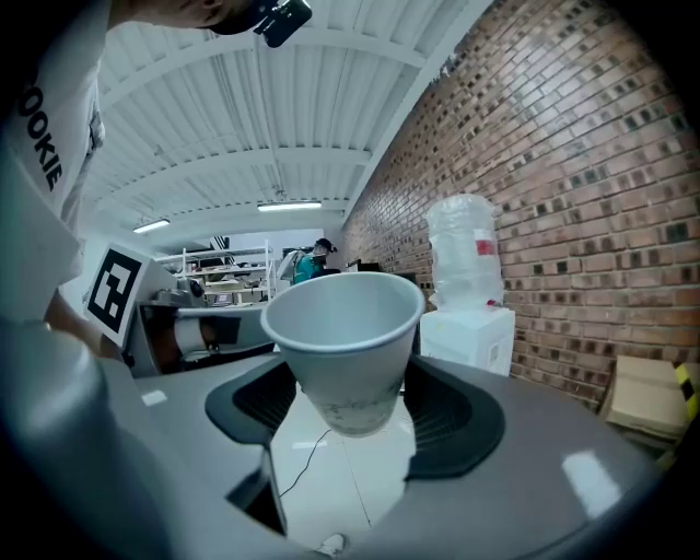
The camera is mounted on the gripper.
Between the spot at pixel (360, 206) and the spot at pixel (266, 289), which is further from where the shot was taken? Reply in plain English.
That's the spot at pixel (266, 289).
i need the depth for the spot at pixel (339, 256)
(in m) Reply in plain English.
I'd say 4.27 m.
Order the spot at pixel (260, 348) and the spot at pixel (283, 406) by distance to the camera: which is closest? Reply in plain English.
It looks like the spot at pixel (283, 406) is nearer.
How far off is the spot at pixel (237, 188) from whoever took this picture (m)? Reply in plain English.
2.42 m or so.
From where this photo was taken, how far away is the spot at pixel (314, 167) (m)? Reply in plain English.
Around 2.33 m.
